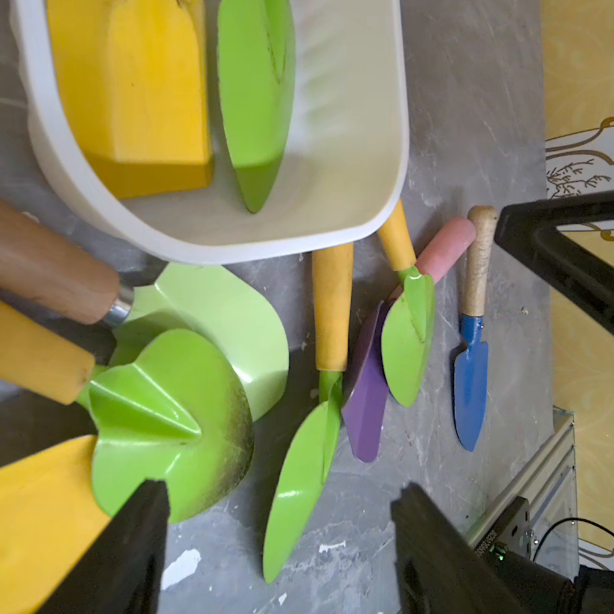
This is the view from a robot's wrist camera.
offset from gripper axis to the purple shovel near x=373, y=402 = right 68 mm / down 107 mm
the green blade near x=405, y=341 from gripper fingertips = 204 mm
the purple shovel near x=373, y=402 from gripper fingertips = 192 mm
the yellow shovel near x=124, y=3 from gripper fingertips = 156 mm
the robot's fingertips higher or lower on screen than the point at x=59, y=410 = lower
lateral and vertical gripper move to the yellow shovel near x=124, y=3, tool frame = left 51 mm / up 103 mm
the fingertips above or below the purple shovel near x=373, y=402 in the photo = below
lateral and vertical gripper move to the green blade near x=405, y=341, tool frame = right 92 mm / down 76 mm
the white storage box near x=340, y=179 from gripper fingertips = 158 mm
